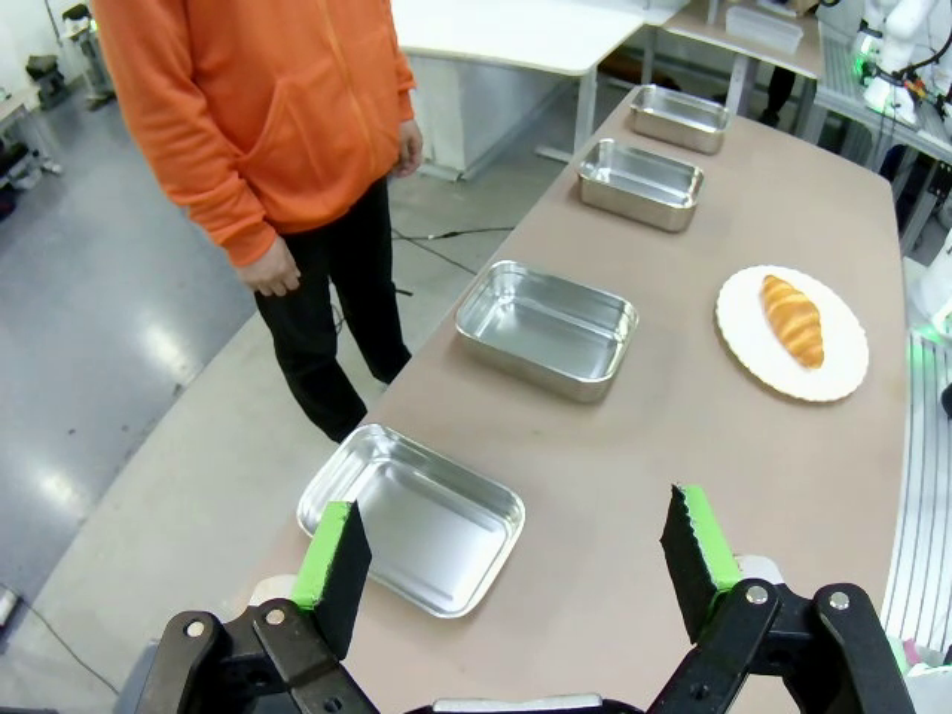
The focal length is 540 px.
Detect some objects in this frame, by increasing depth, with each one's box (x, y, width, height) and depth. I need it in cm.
rectangular metal tray: [298, 424, 227, 193], 49.3 cm
croissant: [760, 275, 64, 94], 59.1 cm
white plate: [715, 265, 154, 137], 61.4 cm
rectangular metal tray: [457, 260, 181, 142], 61.6 cm
rectangular metal tray: [579, 138, 125, 94], 80.0 cm
rectangular metal tray: [629, 85, 101, 70], 93.8 cm
white table: [391, 0, 290, 150], 124.5 cm
clear plastic container: [726, 6, 77, 48], 130.6 cm

